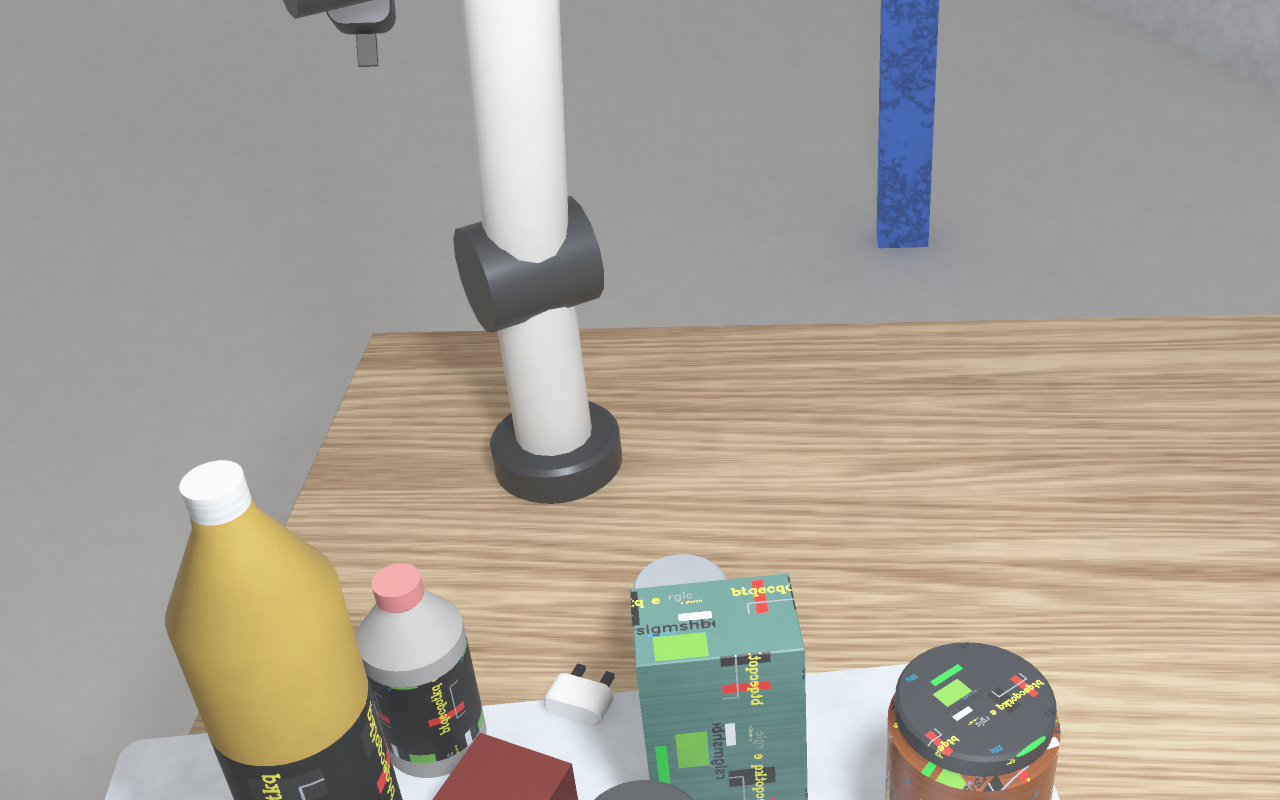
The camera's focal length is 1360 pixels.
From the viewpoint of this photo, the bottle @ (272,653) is 665 mm away.
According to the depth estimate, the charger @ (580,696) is 908 mm from the camera.
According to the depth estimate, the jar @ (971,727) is 691 mm from the camera.
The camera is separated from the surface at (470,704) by 878 mm.
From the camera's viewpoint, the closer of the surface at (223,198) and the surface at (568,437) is the surface at (568,437).
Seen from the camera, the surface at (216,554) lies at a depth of 655 mm.
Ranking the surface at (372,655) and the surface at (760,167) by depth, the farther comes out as the surface at (760,167).
